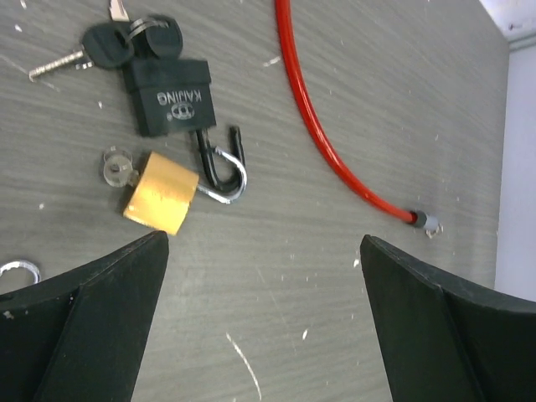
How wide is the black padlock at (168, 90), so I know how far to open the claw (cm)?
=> About 5.3 cm.
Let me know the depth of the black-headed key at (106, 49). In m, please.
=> About 0.204 m.
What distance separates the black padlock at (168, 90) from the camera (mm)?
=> It's roughly 215 mm from the lens.
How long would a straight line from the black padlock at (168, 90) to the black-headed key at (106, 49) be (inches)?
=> Just about 1.7 in.
